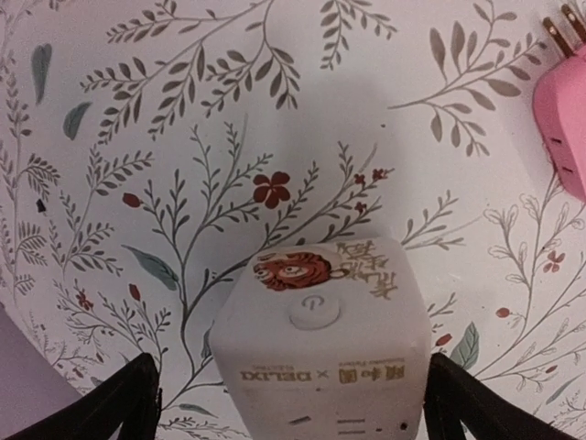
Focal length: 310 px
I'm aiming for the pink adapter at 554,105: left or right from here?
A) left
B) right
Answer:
B
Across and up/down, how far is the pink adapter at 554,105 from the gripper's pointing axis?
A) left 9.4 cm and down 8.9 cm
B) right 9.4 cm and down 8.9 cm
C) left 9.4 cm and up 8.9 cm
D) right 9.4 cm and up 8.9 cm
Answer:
D
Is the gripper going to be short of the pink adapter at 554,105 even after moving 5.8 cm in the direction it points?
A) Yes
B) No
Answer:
B
